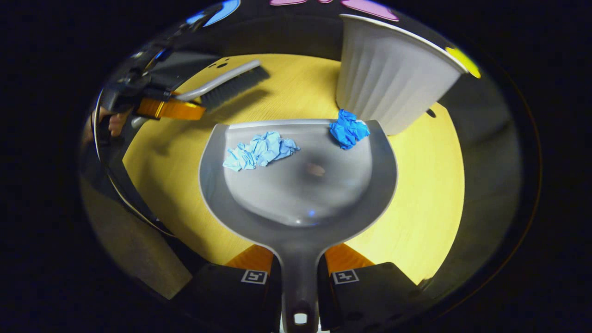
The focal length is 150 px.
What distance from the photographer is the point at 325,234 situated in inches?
4.67

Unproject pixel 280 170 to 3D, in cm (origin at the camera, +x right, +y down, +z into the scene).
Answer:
(-1.7, 0.0, 16.0)

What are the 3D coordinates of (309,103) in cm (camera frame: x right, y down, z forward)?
(2.7, -16.0, 28.5)

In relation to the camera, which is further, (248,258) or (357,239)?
(357,239)

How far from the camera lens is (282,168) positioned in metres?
0.161

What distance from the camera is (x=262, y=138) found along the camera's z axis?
0.165 m

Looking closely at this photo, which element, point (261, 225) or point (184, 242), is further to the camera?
point (184, 242)

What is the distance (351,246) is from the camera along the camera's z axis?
0.605 ft

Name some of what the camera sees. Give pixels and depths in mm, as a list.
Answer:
- bin (393, 78): 114 mm
- dustpan (296, 199): 149 mm

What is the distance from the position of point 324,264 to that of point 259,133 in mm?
164

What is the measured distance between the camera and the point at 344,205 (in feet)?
0.468

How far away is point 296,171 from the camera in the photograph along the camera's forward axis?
6.26 inches

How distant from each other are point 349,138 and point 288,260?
0.141 meters

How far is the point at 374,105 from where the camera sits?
0.179m

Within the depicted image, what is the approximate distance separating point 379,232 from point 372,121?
0.186m

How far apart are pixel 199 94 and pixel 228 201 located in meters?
0.174

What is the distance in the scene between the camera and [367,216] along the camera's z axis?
11.2cm

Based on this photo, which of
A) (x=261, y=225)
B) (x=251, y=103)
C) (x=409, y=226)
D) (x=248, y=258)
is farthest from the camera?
(x=251, y=103)
